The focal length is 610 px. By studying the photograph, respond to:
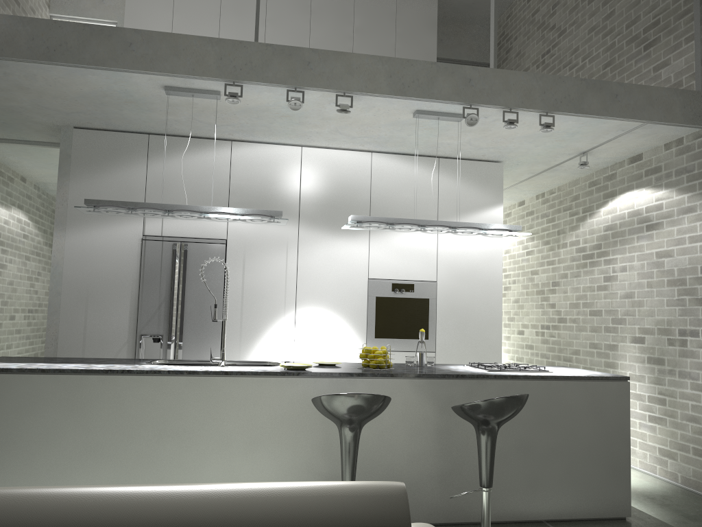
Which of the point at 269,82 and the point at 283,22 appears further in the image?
the point at 283,22

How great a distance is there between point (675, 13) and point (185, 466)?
5.53 meters

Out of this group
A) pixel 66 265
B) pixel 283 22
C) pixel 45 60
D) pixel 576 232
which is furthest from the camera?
pixel 283 22

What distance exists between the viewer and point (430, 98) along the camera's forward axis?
462cm

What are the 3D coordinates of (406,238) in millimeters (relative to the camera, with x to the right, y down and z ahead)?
(557, -249, 6055)

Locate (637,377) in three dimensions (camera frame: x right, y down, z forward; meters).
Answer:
(2.71, 1.07, 5.75)

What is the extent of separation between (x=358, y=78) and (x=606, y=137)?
7.90 ft

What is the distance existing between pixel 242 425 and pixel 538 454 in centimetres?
200

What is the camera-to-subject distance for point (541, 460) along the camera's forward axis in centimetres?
412

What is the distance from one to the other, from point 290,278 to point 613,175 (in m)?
3.48

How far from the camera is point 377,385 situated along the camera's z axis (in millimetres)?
3956

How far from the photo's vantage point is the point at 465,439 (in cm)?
404

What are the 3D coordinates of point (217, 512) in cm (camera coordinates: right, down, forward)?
(-47, 87, 212)

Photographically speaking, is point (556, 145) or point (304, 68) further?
point (556, 145)

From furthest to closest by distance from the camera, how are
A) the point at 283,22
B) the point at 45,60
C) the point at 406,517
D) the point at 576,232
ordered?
the point at 283,22, the point at 576,232, the point at 45,60, the point at 406,517

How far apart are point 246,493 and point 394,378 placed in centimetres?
192

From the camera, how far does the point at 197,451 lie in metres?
3.72

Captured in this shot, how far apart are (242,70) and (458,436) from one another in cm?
296

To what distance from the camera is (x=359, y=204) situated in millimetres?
5994

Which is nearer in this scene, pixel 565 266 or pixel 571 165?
pixel 571 165

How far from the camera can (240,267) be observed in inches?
226

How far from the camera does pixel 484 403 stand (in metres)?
3.39

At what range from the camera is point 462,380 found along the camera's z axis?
407 cm
